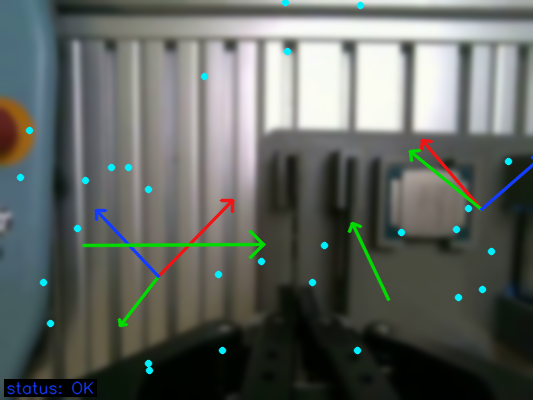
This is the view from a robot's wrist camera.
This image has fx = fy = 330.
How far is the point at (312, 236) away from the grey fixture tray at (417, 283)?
0.077 meters
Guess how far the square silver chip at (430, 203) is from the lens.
0.202 meters
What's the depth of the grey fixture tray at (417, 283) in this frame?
0.218 meters
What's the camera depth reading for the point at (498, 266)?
0.218 meters
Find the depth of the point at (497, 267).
0.218 meters
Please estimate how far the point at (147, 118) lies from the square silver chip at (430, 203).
0.192 meters
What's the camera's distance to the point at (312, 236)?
0.217 meters
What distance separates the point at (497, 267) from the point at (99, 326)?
0.274 meters
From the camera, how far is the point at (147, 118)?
0.222 meters
